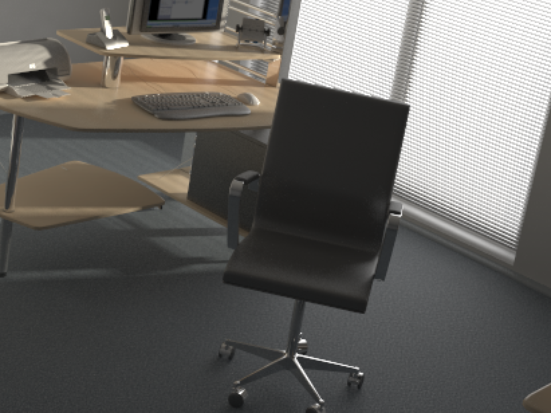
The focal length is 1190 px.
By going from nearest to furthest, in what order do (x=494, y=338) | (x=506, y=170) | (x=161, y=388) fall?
(x=161, y=388), (x=494, y=338), (x=506, y=170)

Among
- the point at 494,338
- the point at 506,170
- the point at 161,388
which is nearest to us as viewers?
the point at 161,388

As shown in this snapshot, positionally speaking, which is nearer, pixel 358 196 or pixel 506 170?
pixel 358 196

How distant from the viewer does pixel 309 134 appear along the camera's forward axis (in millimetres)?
4345

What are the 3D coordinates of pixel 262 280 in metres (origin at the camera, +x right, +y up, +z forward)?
(-0.04, -0.24, 3.97)

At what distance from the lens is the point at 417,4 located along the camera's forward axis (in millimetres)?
5906

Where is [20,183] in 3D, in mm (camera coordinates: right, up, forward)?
(-1061, 104, 5073)

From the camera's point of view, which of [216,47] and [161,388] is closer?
[161,388]

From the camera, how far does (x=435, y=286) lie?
5455 mm

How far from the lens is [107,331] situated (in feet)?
15.1

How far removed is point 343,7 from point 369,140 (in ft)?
6.86

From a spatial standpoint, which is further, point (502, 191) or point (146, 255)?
point (502, 191)

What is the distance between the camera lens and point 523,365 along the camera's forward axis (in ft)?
16.0

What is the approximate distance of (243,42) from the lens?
5.45 m

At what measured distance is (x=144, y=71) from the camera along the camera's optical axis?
529 cm

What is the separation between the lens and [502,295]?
5.48m

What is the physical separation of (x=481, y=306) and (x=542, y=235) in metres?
0.50

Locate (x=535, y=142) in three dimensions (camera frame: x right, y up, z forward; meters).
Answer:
(1.23, 0.30, 5.57)

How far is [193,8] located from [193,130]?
2.57ft

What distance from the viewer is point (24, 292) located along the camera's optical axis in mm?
4782

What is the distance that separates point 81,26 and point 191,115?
2.36 metres

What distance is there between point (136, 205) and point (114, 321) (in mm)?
571

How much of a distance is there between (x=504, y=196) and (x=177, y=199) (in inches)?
62.2
